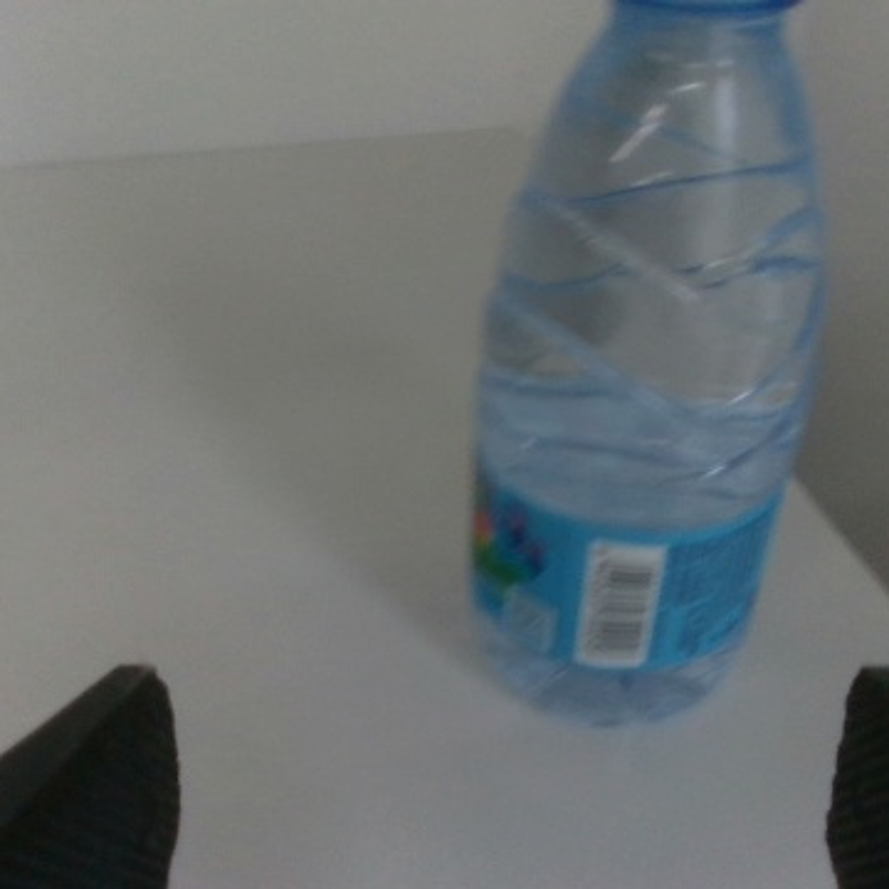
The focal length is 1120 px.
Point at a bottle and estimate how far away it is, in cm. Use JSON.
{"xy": [655, 304], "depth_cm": 19.2}
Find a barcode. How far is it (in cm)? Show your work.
Location: (623, 566)
Edges: (585, 600), (656, 610)
Apparent size = √((656 − 585)² + (610 − 600)²) = 72 px
Actual size ≈ 1.4 cm
Distance from the camera = focal length × actual size ÷ apparent size = 1120 × 1.4 ÷ 72 = 21.8 cm
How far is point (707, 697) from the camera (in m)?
0.259
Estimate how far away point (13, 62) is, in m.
0.444
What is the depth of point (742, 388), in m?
0.199
